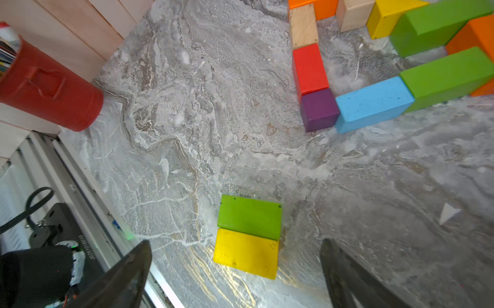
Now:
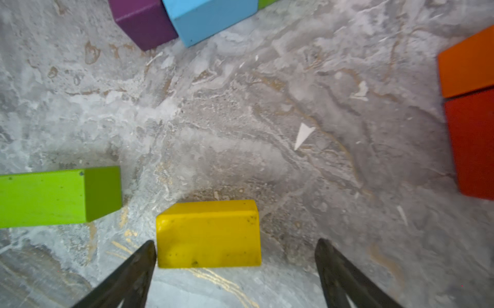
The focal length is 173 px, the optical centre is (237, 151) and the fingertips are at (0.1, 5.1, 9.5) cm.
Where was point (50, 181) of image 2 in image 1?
[258, 205]
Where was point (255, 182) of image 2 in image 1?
[399, 244]
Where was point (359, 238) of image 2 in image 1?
out of view
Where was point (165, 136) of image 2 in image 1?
[318, 190]
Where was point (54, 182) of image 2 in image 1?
[261, 207]
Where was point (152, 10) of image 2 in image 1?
[333, 115]
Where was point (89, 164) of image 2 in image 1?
[260, 199]
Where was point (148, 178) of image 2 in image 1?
[303, 218]
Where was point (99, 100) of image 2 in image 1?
[272, 158]
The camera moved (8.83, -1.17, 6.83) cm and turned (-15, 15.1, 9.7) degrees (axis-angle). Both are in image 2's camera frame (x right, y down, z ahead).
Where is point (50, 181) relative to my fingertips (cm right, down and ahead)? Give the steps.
Match in image 1: (258, 205)
Lens distortion: small
With the camera's turn undone = (258, 205) rotated by (15, -15.1, -9.7) degrees = (217, 158)
Disparity in x = 217 - 50 = 167 px
Pixels from centre = 217 - 237 = -20 px
Depth = (focal length * move right - pixels from centre * move ahead) / disparity = (173 * 8.83 - (-20) * 6.83) / 167 = (1527.59 - (-136.6)) / 167 = 1664.19 / 167 = 10.0 cm
Right of the camera = (x - centre x) * depth / focal length = (50 - 237) * 10.0 / 173 = -10.8 cm
Down from the camera = (y - centre y) * depth / focal length = (181 - 151) * 10.0 / 173 = 1.7 cm
From the fingertips = (right, down, depth) - fingertips = (-10.8, 1.7, 10.0) - (0.1, 5.1, 9.5) = (-10.9, -3.4, 0.5) cm
Between the fingers? no
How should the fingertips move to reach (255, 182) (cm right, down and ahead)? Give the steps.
Match in image 1: (399, 244)
Lens distortion: small
With the camera's turn undone = (399, 244) rotated by (15, -15.1, -9.7) degrees = (328, 163)
Disparity in x = 328 - 255 = 73 px
Pixels from centre = 328 - 237 = 91 px
Depth = (focal length * move right - pixels from centre * move ahead) / disparity = (173 * 8.83 - 91 * 6.83) / 73 = (1527.59 - 621.53) / 73 = 906.06 / 73 = 12.4 cm
Right of the camera = (x - centre x) * depth / focal length = (255 - 237) * 12.4 / 173 = 1.3 cm
Down from the camera = (y - centre y) * depth / focal length = (182 - 151) * 12.4 / 173 = 2.2 cm
From the fingertips = (right, down, depth) - fingertips = (1.3, 2.2, 12.4) - (0.1, 5.1, 9.5) = (1.2, -2.9, 2.9) cm
Between the fingers? no
